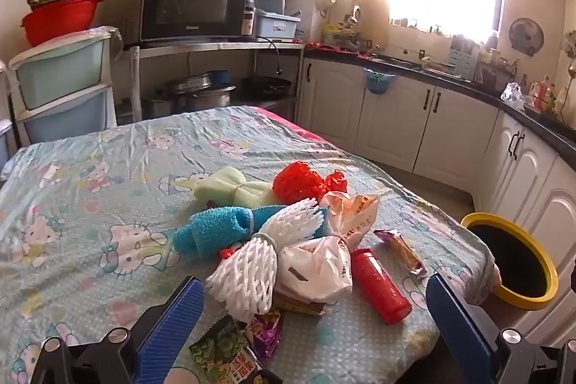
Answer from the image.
<question>checking depth order, the red plastic bag at (295, 183) or the red plastic cylinder at (369, 274) nearer the camera?</question>
<answer>red plastic cylinder</answer>
<question>Measured side to side, is the red plastic cylinder at (369, 274) larger than 2 inches?</question>
<answer>no</answer>
<question>Guess how far the knotted white plastic bag at (315, 268) is from the lens. (Unit: inches) Digits only.</question>
<answer>8.9</answer>
<question>Please give distance of the red plastic bag at (295, 183) from the red plastic cylinder at (369, 274). (Unit: inches) Digits only.</question>
<answer>5.8</answer>
